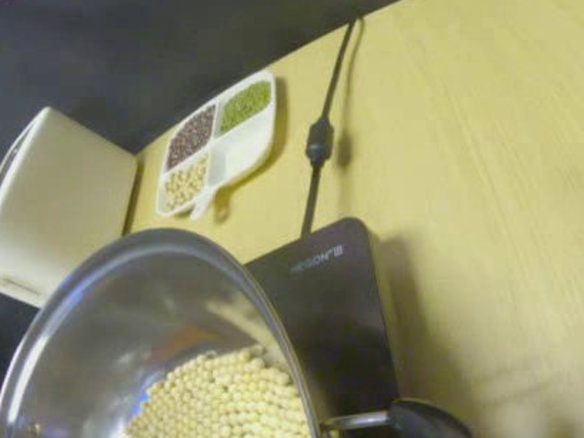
farther target (the spot at [97, 59], the spot at [157, 147]): the spot at [157, 147]
measured depth of the spot at [371, 173]: 32.9 cm
the spot at [242, 358] observed depth: 22.7 cm
